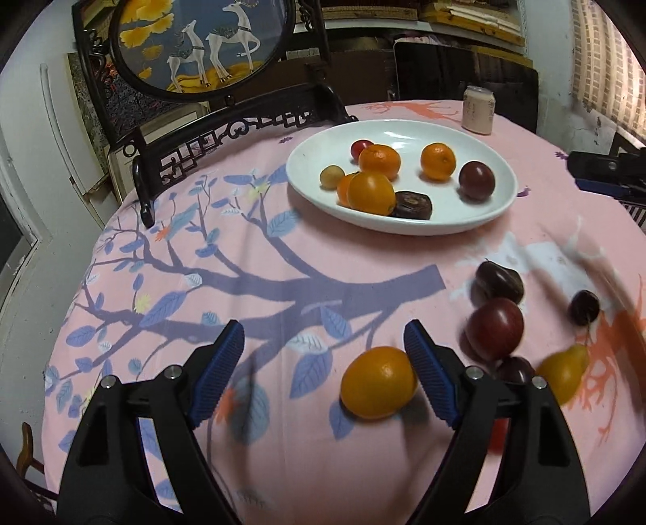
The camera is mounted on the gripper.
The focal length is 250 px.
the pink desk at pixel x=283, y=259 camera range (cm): 20.2
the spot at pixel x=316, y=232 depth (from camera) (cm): 21.8
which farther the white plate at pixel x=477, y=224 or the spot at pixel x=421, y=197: spot at pixel x=421, y=197
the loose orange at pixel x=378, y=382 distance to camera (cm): 9.8
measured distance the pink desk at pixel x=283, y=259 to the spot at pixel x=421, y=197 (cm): 12.6
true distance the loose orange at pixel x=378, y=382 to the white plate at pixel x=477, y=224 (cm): 13.9
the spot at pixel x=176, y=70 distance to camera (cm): 23.9
